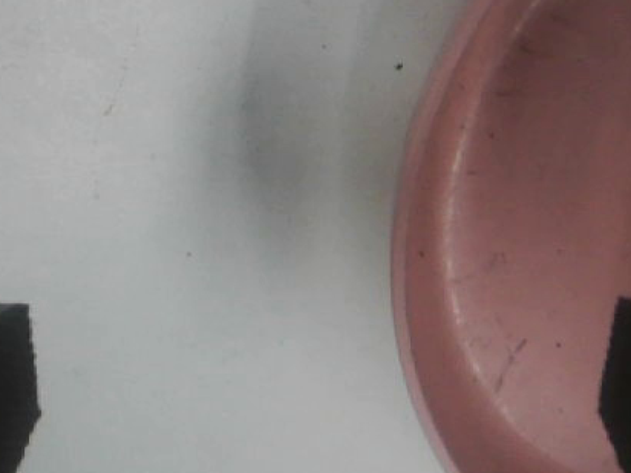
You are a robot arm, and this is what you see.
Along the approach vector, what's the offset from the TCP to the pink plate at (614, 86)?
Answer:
79mm from the fingertips.
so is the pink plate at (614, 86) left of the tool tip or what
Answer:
no
